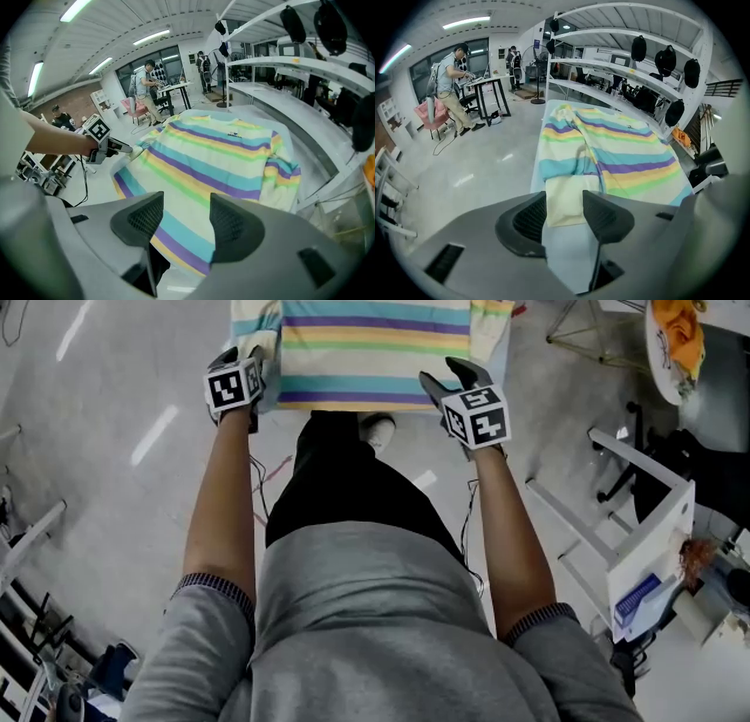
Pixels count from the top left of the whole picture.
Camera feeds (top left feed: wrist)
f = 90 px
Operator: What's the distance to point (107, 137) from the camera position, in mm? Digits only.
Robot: 249
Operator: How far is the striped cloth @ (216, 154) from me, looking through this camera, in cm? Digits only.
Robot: 28.7
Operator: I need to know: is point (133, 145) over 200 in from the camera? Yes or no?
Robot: no
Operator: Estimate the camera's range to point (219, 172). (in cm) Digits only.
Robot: 23.8
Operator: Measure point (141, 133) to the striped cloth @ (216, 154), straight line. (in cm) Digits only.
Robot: 222.4
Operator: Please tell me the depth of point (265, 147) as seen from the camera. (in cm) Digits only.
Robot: 23.0
